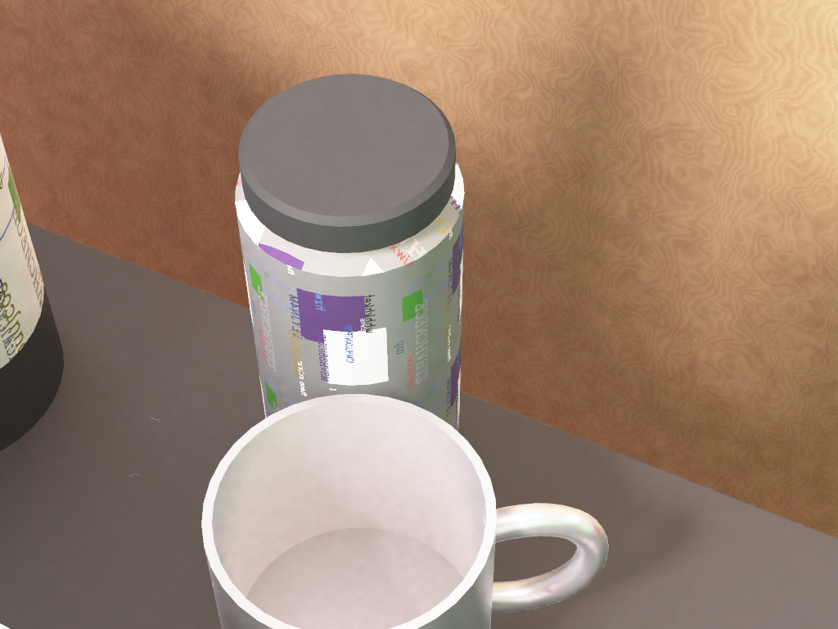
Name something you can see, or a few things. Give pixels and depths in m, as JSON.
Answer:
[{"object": "jar", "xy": [353, 244], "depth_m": 0.439}]

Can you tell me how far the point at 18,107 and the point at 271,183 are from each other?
0.841m

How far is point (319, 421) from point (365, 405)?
1.6cm

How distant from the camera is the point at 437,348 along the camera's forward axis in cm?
49.0

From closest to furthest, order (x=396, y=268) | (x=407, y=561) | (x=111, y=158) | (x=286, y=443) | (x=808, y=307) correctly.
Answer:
(x=396, y=268), (x=286, y=443), (x=407, y=561), (x=808, y=307), (x=111, y=158)

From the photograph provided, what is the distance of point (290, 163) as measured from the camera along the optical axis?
0.446 m

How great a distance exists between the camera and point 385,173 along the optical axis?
0.444 meters

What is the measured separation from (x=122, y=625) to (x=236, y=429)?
3.40 inches

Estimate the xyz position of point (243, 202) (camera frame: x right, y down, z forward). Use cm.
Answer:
(-5.2, -3.3, 46.1)

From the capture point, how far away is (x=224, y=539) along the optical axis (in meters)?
0.482

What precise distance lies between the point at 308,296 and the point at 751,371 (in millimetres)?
649

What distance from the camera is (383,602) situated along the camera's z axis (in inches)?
20.55

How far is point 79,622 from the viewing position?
52.3 centimetres

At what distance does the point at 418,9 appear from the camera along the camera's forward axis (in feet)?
3.123

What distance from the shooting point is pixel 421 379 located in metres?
0.494

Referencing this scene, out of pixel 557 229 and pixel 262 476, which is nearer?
pixel 262 476

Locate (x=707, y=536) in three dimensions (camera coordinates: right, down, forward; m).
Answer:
(0.100, 0.077, 0.542)
